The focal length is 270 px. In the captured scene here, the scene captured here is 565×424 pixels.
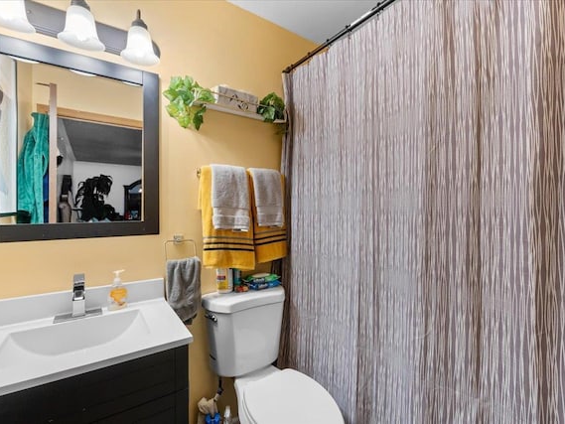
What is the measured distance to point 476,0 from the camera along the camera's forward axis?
86 cm

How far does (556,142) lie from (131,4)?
1.75 m

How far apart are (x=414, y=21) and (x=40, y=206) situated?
1.65m

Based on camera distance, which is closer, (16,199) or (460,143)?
(460,143)

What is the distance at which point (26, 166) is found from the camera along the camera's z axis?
3.53 ft

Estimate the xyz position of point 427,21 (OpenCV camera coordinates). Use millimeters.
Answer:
(530, -697, 988)

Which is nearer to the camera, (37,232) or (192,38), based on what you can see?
(37,232)

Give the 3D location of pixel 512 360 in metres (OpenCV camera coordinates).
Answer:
(0.67, 0.44, 0.79)

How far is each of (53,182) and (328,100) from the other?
1.32 metres

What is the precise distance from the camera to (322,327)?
4.81ft

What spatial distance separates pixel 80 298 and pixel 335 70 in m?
1.57

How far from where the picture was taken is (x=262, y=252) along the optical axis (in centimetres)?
157

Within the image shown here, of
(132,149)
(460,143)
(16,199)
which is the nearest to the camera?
(460,143)

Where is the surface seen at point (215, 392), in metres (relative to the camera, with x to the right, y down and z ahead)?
(-0.38, 1.03, 1.53)

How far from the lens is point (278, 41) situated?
1774 mm

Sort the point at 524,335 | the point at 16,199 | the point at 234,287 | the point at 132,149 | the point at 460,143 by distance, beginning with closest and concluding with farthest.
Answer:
the point at 524,335 → the point at 460,143 → the point at 16,199 → the point at 132,149 → the point at 234,287

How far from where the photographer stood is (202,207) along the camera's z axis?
1407 millimetres

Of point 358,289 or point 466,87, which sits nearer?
point 466,87

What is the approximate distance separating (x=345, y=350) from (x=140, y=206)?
123 centimetres

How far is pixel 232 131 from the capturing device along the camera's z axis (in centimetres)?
159

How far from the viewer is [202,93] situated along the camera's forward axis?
1.34 metres

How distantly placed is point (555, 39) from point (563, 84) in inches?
4.9

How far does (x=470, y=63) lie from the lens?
0.88 meters
